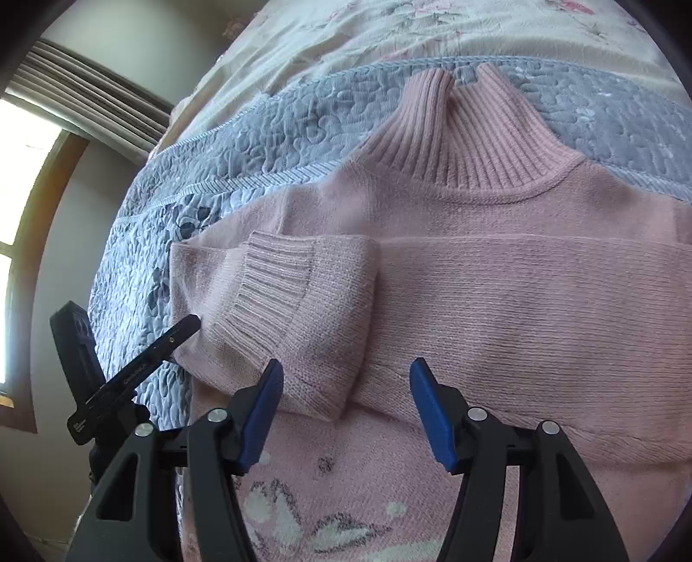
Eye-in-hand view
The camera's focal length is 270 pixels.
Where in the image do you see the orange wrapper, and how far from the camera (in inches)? not in this picture
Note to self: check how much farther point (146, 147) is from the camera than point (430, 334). about 25.1 in
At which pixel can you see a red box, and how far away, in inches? not found
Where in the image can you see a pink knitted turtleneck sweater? (519, 303)
